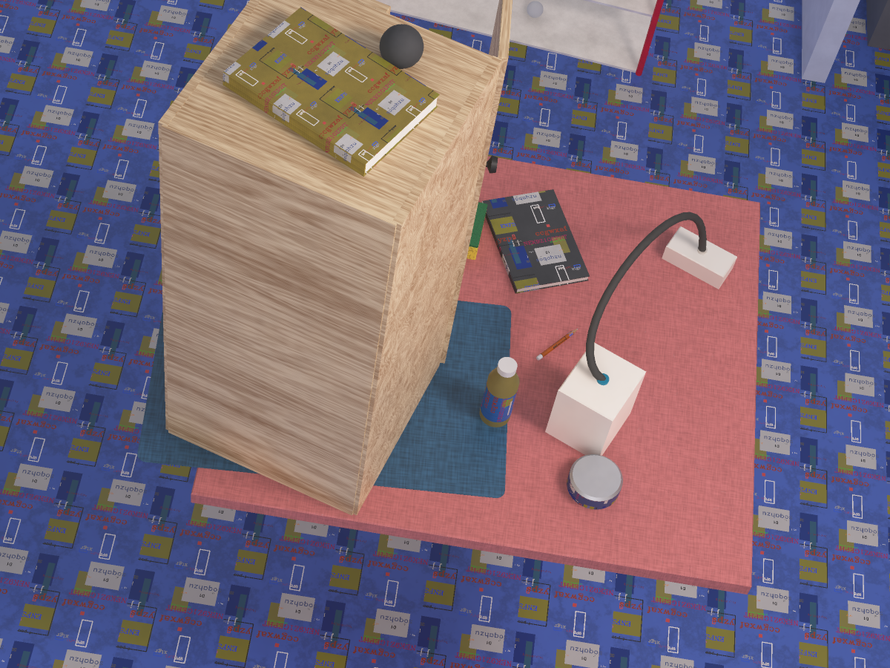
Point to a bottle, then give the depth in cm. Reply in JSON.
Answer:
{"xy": [500, 393], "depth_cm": 275.2}

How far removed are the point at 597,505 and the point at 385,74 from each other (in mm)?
850

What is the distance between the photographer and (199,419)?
2683 mm

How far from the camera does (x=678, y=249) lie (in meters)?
3.04

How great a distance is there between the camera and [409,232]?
2.19m

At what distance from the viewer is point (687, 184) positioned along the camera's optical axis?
14.119ft

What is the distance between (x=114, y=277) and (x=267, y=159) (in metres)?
1.86

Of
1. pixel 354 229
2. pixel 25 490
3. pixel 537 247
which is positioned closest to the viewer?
pixel 354 229

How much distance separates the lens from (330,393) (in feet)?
8.10

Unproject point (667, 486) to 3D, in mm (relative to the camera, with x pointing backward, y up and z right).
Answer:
(-2806, -243, 355)

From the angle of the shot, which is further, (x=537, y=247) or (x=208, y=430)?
(x=537, y=247)

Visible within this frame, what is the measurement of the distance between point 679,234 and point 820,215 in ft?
4.41

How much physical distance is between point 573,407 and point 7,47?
216.6 centimetres

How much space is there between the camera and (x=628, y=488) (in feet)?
9.17

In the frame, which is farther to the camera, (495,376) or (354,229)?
(495,376)

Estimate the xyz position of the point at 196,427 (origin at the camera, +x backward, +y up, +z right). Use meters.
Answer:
(-2.705, -0.143, -0.382)

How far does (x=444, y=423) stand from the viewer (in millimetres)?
2825

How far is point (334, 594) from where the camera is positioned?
356.5 cm

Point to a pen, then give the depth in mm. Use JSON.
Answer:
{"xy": [556, 344], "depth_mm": 2930}
